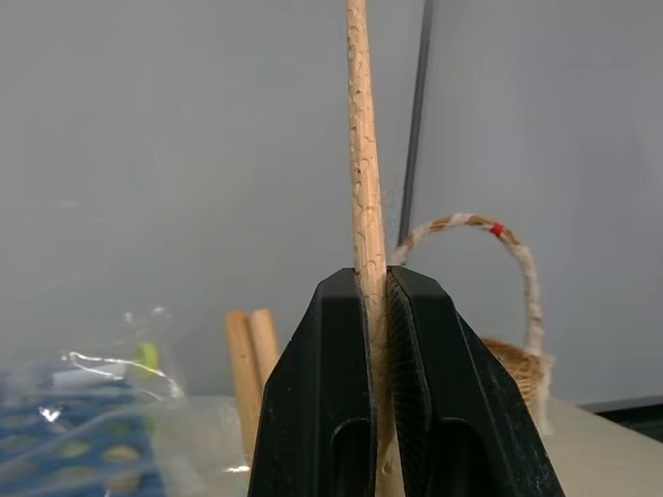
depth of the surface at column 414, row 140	0.781 m
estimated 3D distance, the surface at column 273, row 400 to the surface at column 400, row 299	0.028 m
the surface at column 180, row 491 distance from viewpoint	0.309 m
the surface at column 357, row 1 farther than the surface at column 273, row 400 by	0.058 m
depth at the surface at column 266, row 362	0.143 m
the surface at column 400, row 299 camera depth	0.079 m
